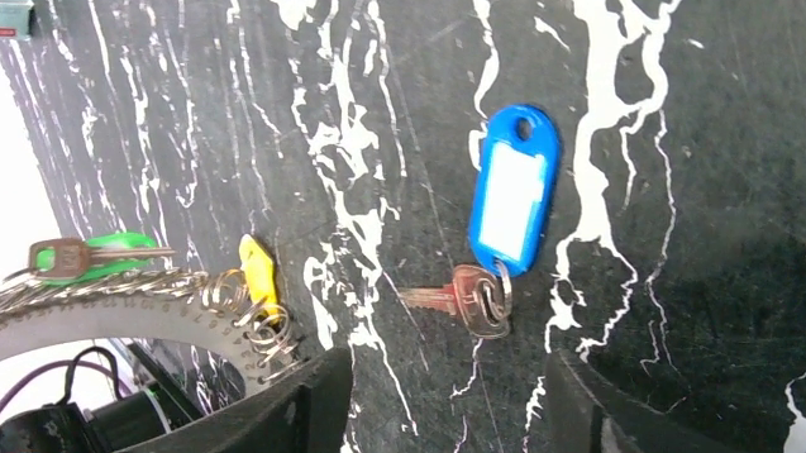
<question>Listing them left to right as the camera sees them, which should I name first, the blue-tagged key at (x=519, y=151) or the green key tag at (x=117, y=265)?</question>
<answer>The green key tag</answer>
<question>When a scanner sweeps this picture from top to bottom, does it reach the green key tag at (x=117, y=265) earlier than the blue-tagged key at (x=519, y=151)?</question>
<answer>No</answer>
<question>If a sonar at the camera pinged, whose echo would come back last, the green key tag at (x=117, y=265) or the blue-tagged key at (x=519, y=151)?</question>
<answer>The green key tag</answer>
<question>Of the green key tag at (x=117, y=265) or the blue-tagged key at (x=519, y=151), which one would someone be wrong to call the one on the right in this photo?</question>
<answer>The green key tag</answer>
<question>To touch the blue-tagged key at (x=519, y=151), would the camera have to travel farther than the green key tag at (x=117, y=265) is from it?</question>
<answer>No</answer>
